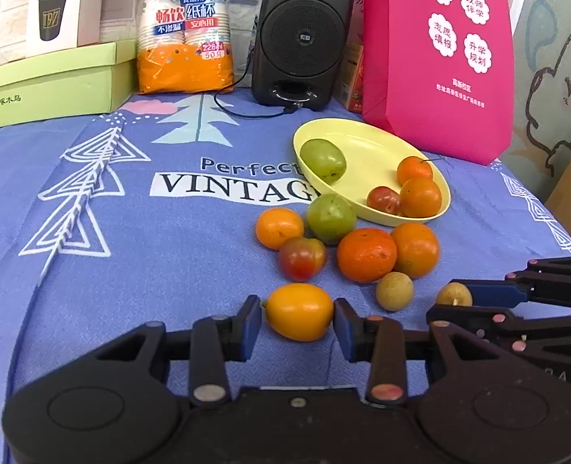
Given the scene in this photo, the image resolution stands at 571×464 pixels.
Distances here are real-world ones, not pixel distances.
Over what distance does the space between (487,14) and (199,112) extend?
1.725ft

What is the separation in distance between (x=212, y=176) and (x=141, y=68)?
9.80 inches

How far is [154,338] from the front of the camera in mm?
84

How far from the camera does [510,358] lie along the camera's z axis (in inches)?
2.36

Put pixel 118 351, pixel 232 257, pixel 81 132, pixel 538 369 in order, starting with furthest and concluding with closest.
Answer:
1. pixel 81 132
2. pixel 232 257
3. pixel 118 351
4. pixel 538 369

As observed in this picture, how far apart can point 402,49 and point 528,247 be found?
0.993ft

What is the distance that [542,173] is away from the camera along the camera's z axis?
2.748 feet

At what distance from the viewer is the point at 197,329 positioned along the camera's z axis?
93 mm

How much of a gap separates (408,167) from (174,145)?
0.819ft

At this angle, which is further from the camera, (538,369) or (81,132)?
(81,132)

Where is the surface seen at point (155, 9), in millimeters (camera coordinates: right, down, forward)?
(-186, -310, 314)

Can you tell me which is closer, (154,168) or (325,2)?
(154,168)

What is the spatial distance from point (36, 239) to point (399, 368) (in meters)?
0.24

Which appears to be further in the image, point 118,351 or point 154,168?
point 154,168

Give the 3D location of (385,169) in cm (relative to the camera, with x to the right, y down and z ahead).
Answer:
(11.8, -7.3, 34.2)

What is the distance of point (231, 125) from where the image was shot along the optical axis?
0.35 m

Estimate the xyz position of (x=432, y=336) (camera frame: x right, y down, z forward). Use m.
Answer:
(0.048, 0.034, 0.087)

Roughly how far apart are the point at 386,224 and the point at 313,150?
0.10 m

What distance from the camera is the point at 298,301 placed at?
144 mm

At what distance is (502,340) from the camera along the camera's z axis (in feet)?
0.38

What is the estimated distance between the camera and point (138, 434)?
0.04 m

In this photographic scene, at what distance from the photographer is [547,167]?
82.4cm

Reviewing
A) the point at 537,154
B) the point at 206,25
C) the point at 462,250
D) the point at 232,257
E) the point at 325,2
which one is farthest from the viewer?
the point at 537,154
